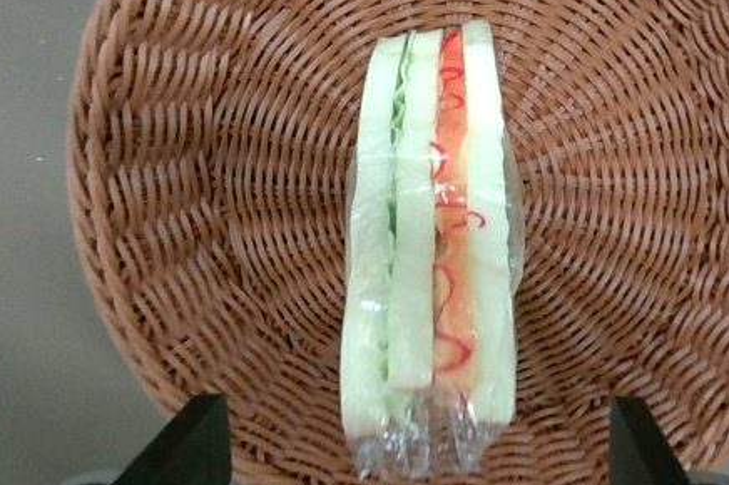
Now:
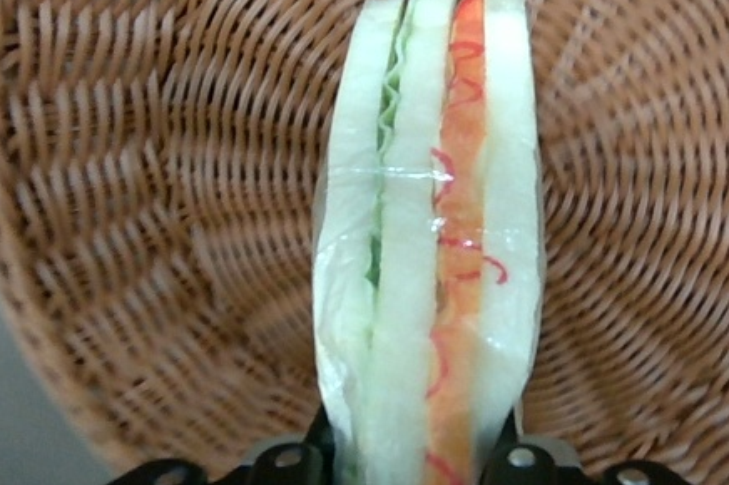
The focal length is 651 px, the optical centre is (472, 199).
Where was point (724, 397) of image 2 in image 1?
[645, 368]
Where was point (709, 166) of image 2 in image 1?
[632, 186]
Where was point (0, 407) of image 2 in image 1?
[50, 370]
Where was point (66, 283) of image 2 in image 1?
[135, 257]
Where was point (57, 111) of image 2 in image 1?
[141, 124]
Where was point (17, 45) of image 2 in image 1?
[120, 74]
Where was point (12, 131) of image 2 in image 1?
[110, 137]
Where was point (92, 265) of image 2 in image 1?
[155, 245]
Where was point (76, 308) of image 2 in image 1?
[141, 277]
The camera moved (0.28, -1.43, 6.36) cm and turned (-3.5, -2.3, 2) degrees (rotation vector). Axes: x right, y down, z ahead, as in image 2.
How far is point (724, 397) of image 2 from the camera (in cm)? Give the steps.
Match in image 1: (645, 368)
Lens distortion: small
Without the rotation = (645, 368) rotated by (3.5, 2.3, -2) degrees = (676, 321)
Disparity in y = 321 - 397 = -76 px
Pixels from centre = 321 - 199 = 122 px
Depth = (focal length * move down - pixels from centre * move ahead) / disparity = (651 * (-1.43) - 122 * 6.36) / (-76) = (-930.93 - 775.92) / (-76) = -1706.85 / (-76) = 22.5 cm
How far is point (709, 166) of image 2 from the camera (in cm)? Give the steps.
Match in image 1: (632, 186)
Lens distortion: small
Without the rotation = (632, 186) rotated by (3.5, 2.3, -2) degrees = (659, 140)
Disparity in x = 659 - 709 = -50 px
Pixels from centre = 659 - 472 = 187 px
Depth = (focal length * move right - pixels from centre * move ahead) / disparity = (651 * 0.28 - 187 * 6.36) / (-50) = (182.28 - 1189.32) / (-50) = -1007.04 / (-50) = 20.1 cm
